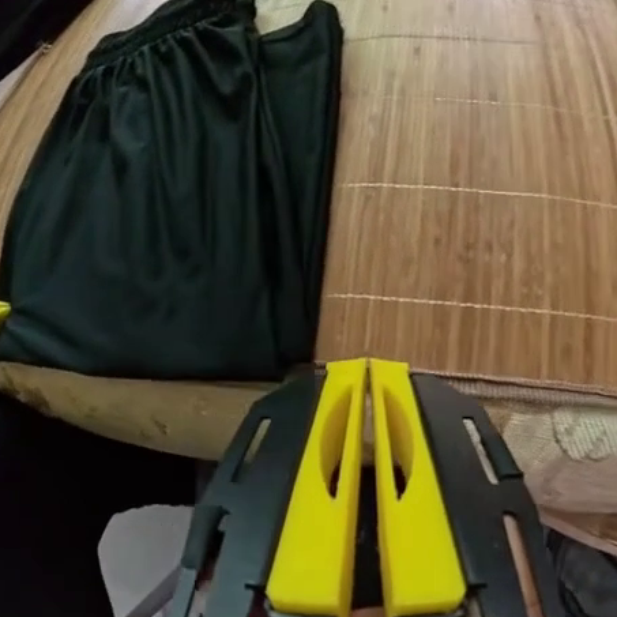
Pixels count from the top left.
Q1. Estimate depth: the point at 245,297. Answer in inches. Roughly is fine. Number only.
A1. 10

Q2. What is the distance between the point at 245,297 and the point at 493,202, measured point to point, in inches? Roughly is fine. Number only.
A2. 7

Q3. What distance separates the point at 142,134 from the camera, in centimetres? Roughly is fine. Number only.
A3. 33

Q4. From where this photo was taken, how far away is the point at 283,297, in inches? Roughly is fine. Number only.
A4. 10

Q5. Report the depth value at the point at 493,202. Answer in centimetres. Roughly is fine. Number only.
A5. 25

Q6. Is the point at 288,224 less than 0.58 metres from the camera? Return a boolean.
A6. True

